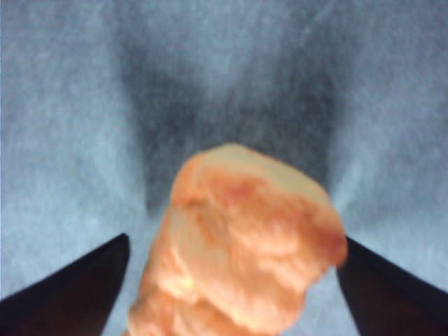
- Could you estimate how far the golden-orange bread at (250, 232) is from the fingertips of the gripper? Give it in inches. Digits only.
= 1.6
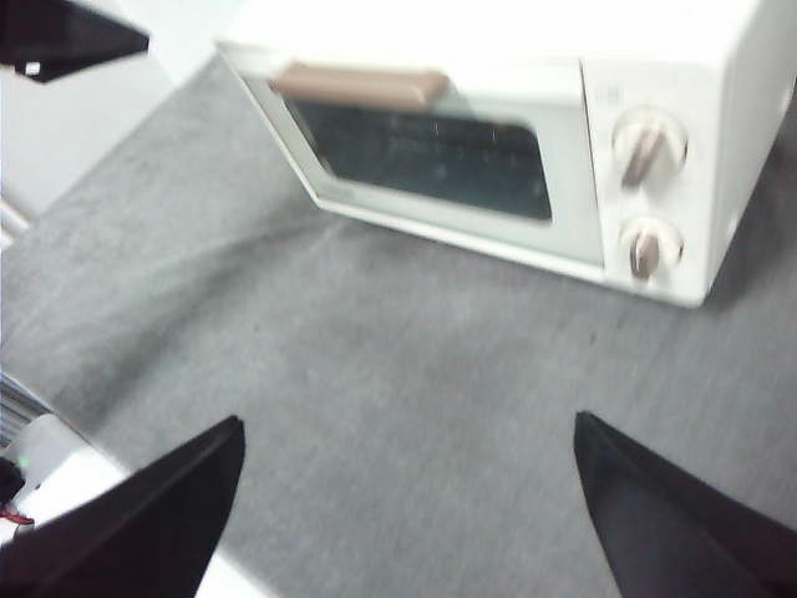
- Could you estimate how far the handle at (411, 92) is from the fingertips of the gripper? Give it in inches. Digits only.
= 9.8
